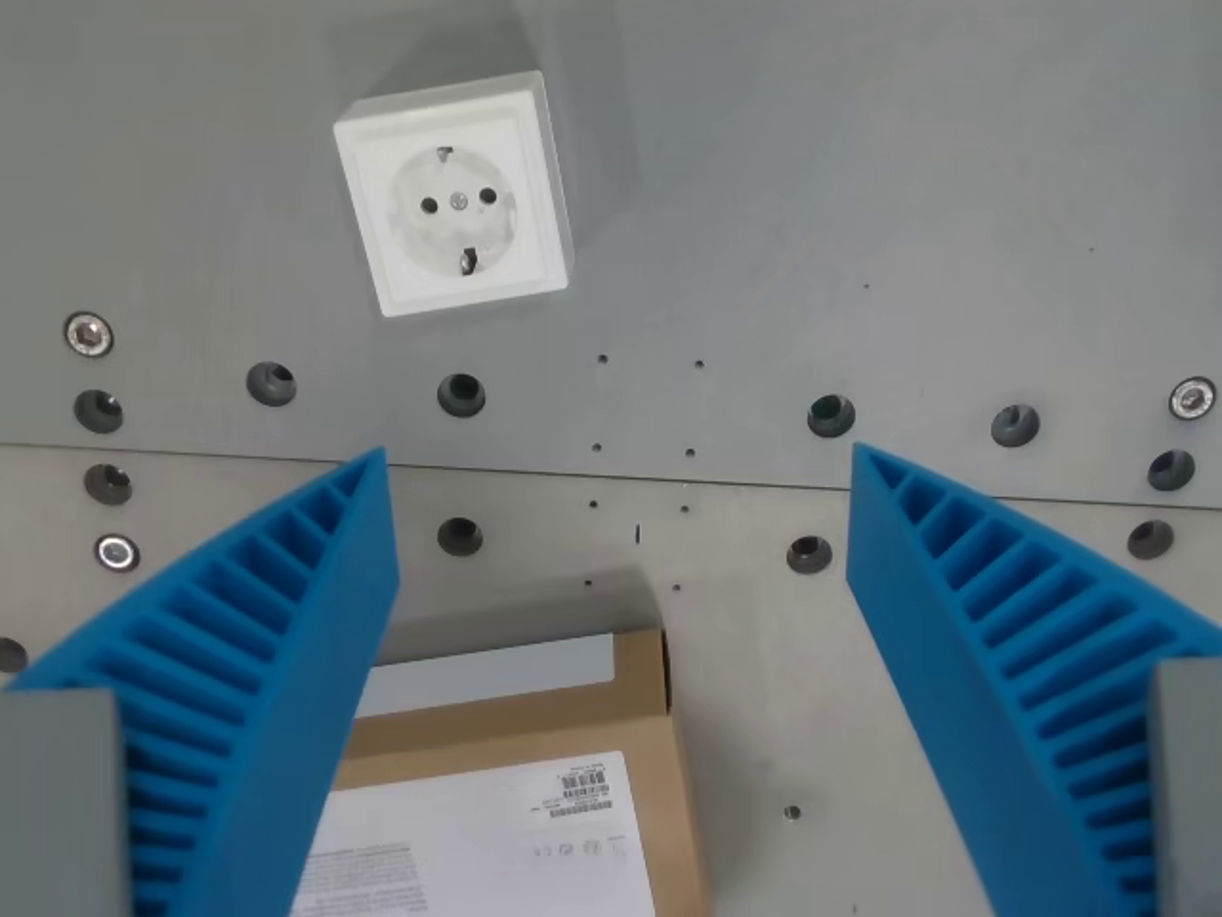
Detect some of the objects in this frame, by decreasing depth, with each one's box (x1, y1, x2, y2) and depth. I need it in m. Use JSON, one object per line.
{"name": "cardboard box", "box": [294, 630, 710, 917], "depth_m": 0.433}
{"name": "white power socket", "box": [334, 73, 573, 317], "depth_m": 0.367}

